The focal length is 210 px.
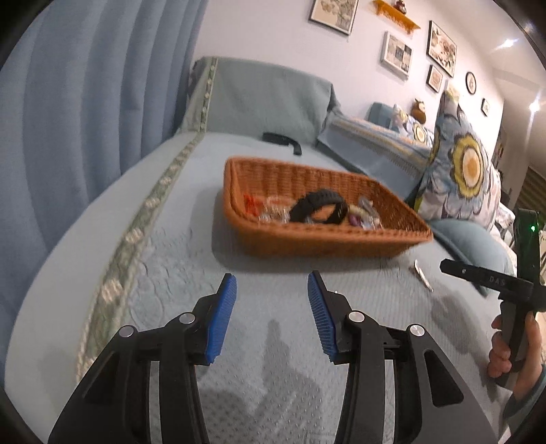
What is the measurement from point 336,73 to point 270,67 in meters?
0.493

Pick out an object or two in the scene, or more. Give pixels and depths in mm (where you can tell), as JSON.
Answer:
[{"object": "orange wicker basket", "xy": [259, 171], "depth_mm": 329}, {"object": "black bracelet", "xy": [319, 204]}, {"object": "flowered pillow", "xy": [464, 171]}]

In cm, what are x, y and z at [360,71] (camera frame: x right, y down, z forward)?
(61.4, -107.8, 108.5)

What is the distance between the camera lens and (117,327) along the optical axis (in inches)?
4.83

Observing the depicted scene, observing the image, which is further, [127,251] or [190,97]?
[190,97]

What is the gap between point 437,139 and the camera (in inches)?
15.99

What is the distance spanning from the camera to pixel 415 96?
1.211 meters

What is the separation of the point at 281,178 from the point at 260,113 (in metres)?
0.843

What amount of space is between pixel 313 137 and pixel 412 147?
0.630 m

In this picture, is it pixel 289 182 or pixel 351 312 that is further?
pixel 289 182

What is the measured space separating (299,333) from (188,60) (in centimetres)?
132.0

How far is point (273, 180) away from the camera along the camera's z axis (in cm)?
33.8

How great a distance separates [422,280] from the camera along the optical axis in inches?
9.67

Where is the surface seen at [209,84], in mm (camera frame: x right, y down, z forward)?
(-335, -743, 885)

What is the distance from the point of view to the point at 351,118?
97.5 centimetres

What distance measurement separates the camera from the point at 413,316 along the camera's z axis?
0.619ft

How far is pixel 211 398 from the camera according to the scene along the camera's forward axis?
10.2 centimetres

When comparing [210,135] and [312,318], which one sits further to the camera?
[210,135]
